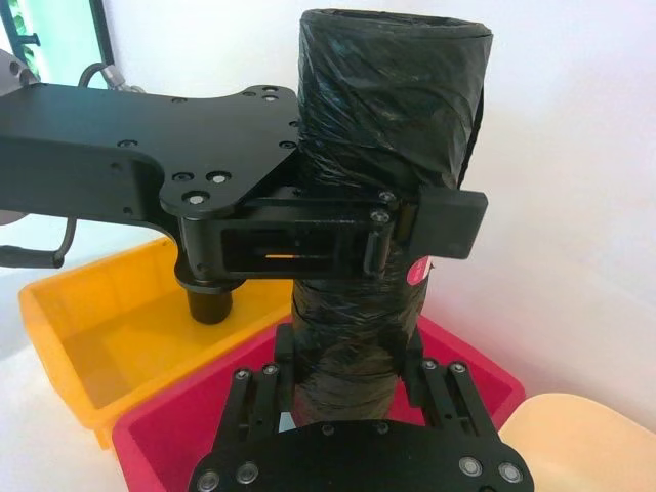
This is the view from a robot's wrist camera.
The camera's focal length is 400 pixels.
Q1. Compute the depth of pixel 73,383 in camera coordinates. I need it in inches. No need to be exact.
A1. About 11 inches.

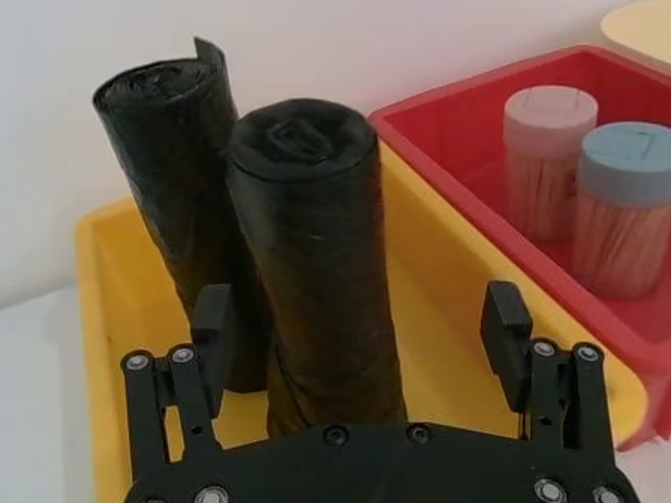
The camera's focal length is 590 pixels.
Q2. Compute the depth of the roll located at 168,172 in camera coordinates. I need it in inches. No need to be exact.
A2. About 9 inches.

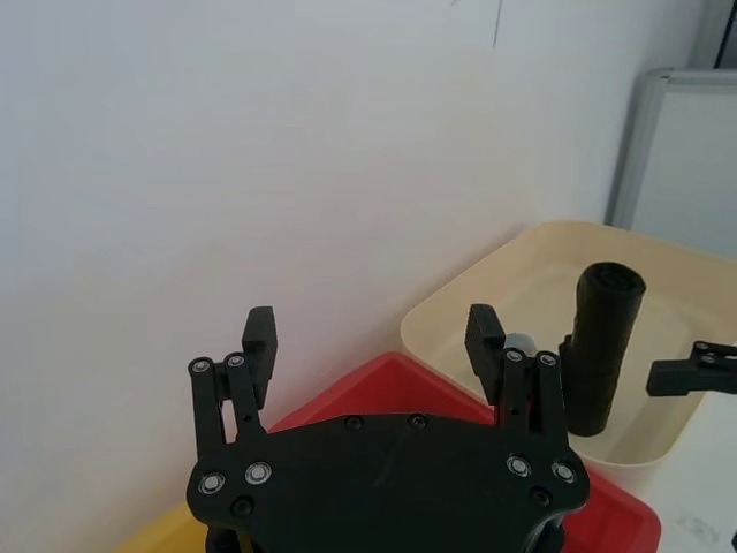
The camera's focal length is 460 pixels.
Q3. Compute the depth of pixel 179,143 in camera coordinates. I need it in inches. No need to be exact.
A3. About 11 inches.

